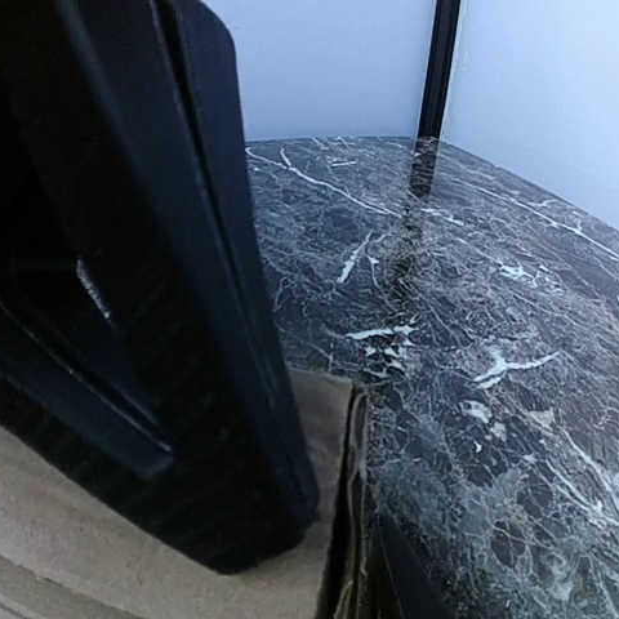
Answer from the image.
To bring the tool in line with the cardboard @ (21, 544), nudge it left.
